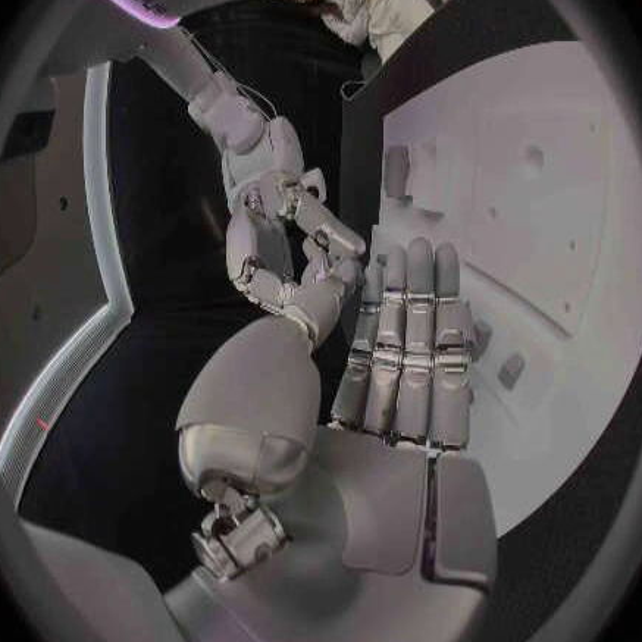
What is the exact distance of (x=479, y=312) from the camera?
0.145m

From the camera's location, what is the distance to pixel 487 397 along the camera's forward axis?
135 millimetres

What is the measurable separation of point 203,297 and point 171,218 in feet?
2.056

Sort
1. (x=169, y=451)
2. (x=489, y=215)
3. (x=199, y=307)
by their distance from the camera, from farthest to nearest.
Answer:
(x=199, y=307), (x=169, y=451), (x=489, y=215)

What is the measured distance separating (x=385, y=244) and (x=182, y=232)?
1.518 meters

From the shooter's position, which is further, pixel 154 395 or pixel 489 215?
pixel 154 395

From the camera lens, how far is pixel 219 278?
1503 mm

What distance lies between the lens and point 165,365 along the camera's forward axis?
3.841 ft

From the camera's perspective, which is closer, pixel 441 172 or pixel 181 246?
pixel 441 172

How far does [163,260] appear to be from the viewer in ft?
4.381

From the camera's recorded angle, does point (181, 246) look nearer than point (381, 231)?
No

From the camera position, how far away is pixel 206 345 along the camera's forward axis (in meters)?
1.343

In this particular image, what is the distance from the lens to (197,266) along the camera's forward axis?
141.1 cm

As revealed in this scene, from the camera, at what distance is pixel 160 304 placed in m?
1.580

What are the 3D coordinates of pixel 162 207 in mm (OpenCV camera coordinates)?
(-1137, -641, 1079)

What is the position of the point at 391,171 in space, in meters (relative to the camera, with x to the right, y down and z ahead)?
(0.089, -0.151, 0.217)

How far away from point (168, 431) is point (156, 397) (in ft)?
0.866

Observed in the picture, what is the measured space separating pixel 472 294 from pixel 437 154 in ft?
0.381

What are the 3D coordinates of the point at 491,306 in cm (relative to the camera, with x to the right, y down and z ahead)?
(14.3, -0.9, 13.2)

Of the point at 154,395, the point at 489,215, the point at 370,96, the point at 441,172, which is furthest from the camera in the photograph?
the point at 154,395

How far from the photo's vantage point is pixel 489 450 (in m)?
0.126

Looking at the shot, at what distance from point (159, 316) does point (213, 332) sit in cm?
75.4

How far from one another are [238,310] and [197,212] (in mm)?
754
